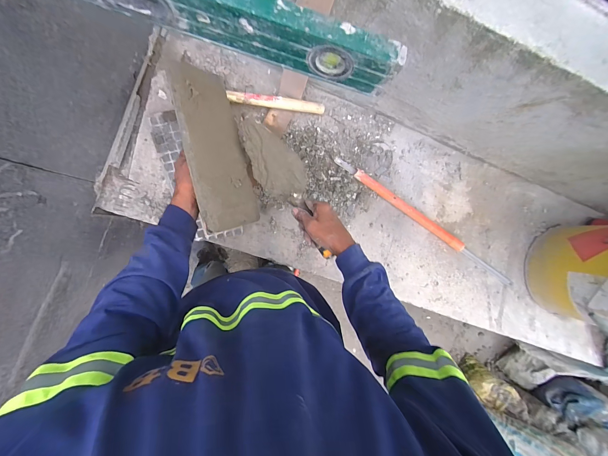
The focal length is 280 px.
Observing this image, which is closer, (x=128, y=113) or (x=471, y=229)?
(x=128, y=113)

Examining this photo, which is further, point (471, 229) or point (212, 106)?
point (471, 229)

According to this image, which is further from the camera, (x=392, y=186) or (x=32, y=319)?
(x=392, y=186)

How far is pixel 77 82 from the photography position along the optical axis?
0.468 metres

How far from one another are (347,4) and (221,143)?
324mm

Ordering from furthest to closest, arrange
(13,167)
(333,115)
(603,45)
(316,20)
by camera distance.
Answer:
(333,115)
(603,45)
(13,167)
(316,20)

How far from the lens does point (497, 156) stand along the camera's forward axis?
0.737 metres

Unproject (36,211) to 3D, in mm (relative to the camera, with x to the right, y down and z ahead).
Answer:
(-455, -28, 470)

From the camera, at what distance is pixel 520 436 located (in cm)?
137.3

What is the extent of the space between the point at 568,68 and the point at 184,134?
632 mm

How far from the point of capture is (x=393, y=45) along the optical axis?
9.77 inches

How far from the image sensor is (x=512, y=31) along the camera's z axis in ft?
1.363

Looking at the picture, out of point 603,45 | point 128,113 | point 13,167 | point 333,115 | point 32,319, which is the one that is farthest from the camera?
point 333,115

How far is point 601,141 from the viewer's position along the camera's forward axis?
1.807ft

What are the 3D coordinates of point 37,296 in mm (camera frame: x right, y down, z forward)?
(-518, 133, 537)

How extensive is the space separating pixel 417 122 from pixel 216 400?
735 millimetres

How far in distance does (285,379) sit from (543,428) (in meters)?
2.031

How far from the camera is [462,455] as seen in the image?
21.1 centimetres

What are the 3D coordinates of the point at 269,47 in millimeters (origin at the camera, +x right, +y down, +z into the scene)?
(-33, -173, 265)

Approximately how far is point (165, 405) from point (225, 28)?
32.4 cm

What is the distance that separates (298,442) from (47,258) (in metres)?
0.606

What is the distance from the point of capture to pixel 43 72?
1.311ft

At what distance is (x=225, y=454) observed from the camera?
0.583 feet
